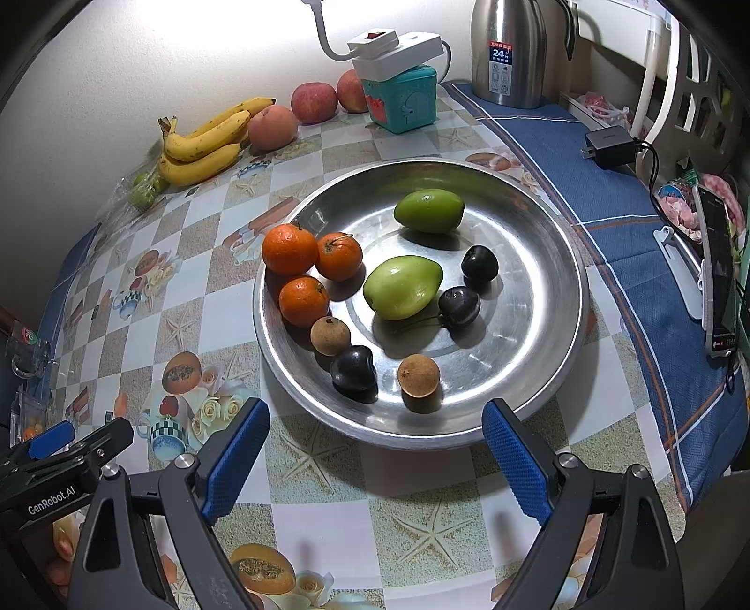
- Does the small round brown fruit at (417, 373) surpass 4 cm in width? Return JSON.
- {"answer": false}
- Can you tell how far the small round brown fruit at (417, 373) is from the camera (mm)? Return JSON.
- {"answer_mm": 160}
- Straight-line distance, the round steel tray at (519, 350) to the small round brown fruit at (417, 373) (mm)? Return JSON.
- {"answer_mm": 74}
